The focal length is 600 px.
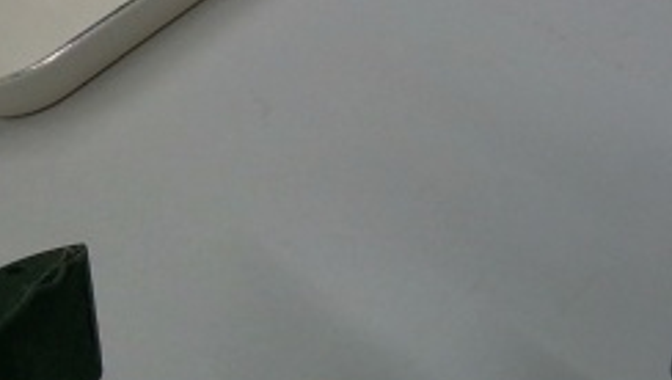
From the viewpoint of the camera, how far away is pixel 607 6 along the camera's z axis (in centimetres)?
18.7

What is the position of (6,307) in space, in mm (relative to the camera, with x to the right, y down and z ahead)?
(-39, 14, 69)

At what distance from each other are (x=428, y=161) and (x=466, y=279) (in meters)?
0.036

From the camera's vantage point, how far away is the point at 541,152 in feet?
0.509

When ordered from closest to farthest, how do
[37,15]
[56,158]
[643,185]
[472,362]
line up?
[472,362] → [643,185] → [56,158] → [37,15]

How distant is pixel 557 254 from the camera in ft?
0.449

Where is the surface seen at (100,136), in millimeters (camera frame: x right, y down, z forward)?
(-68, -15, 172)

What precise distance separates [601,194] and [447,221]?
3.8cm

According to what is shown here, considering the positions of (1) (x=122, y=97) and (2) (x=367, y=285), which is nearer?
(2) (x=367, y=285)

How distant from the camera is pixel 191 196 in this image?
0.511ft

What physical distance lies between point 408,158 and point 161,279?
70 millimetres

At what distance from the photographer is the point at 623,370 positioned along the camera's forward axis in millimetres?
120

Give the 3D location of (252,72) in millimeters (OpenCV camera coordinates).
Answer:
(-25, -35, 182)

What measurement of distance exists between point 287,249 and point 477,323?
47 mm

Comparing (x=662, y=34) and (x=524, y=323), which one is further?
(x=662, y=34)

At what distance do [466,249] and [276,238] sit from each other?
0.045m

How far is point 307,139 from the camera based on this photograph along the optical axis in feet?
0.539

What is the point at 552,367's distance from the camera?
0.397ft

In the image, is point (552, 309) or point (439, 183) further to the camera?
point (439, 183)

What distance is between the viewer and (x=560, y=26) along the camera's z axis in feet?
0.601

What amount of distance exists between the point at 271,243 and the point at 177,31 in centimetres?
9.1

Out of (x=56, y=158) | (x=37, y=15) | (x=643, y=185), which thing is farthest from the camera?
(x=37, y=15)

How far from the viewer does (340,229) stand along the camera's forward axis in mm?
146
